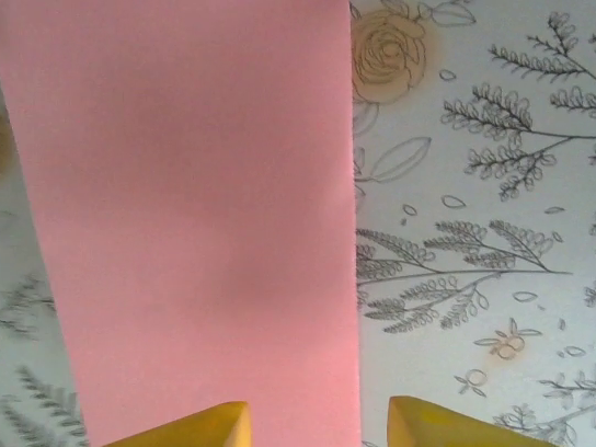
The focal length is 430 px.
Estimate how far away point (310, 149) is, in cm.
13.0
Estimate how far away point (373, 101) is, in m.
0.13
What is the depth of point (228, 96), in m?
0.13
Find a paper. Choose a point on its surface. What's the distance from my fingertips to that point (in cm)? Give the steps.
Where the fingertips would meet: pixel (319, 419), depth ≈ 9.4 cm
Paper: pixel (188, 219), depth ≈ 13.8 cm
Ahead = object depth - fingertip depth = 13.8 - 9.4 = 4.4 cm
Right of the fingertips ≈ -4.1 cm
Down from the fingertips ≈ -4.9 cm
Distance = √(ahead² + right² + down²) = √(4.4² + (-4.1)² + (-4.9)²) = 7.8 cm
